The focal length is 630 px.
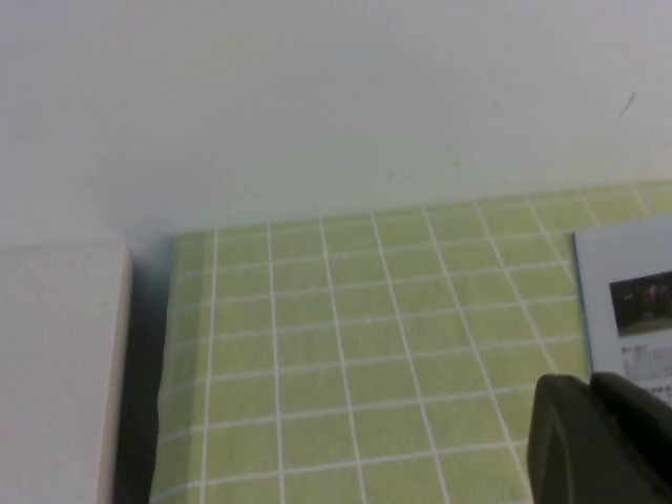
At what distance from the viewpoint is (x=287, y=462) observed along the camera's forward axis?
0.417 metres

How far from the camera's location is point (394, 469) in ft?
1.340

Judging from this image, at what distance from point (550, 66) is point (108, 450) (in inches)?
18.07

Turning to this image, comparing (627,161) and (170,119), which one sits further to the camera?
(627,161)

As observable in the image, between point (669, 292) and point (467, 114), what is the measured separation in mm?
218

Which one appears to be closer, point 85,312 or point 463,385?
point 463,385

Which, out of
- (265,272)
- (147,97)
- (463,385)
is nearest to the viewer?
(463,385)

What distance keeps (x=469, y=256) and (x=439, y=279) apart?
4.2 cm

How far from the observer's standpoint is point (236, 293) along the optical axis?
1.775 feet

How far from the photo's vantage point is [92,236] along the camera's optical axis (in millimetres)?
603

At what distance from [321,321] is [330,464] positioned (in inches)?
5.02

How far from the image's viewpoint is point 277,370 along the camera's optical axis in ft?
1.559

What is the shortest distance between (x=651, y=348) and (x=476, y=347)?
0.126 meters

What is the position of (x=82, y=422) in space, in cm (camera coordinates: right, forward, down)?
(-17.7, 45.3, 11.5)

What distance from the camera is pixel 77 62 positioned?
48.5 centimetres

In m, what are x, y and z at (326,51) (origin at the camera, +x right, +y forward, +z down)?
(-0.005, 0.502, -0.165)

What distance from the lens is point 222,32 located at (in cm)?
48.2

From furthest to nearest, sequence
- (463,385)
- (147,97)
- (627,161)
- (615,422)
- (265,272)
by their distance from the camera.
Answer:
(627,161)
(265,272)
(147,97)
(463,385)
(615,422)

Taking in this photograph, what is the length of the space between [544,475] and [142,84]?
473 millimetres

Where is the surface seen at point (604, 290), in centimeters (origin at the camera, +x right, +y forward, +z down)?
(22.0, 51.6, 2.4)

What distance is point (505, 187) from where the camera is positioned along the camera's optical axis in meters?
0.620

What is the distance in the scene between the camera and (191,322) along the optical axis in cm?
51.8

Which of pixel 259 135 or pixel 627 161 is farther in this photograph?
pixel 627 161
